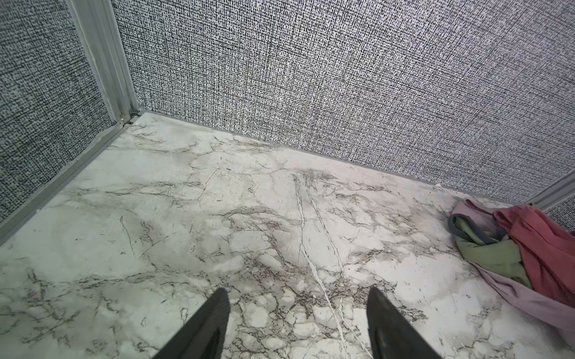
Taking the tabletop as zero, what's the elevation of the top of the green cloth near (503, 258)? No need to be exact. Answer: 65 millimetres
